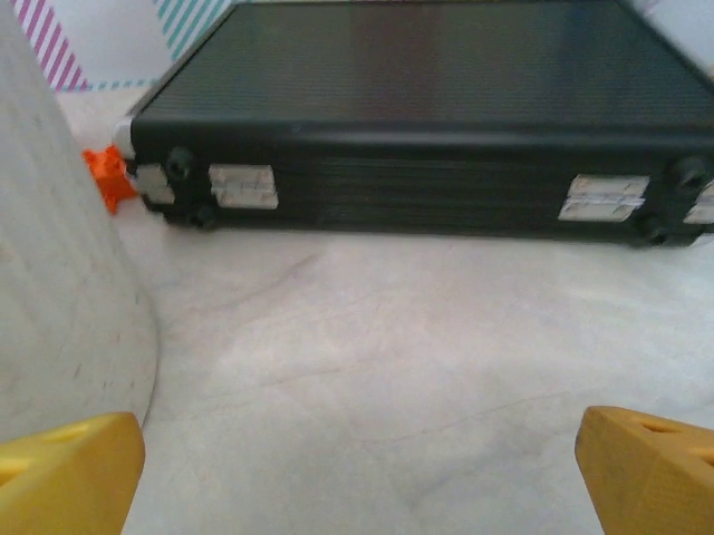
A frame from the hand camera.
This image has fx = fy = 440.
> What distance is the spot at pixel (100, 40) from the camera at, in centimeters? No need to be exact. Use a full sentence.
The estimated depth of the spot at pixel (100, 40) from the camera is 40 centimeters.
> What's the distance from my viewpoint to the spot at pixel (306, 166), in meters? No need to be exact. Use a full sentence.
The distance from the camera to the spot at pixel (306, 166) is 0.21 meters.
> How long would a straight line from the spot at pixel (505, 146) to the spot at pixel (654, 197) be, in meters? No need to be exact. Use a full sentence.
Taking depth into account, the spot at pixel (505, 146) and the spot at pixel (654, 197) are 0.07 meters apart.
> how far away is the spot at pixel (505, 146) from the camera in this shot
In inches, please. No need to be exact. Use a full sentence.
The range from the camera to the spot at pixel (505, 146) is 8 inches.
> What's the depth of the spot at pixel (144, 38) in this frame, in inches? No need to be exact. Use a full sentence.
Along the camera's viewing axis, the spot at pixel (144, 38) is 16 inches out.
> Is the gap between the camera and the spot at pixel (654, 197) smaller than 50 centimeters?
yes
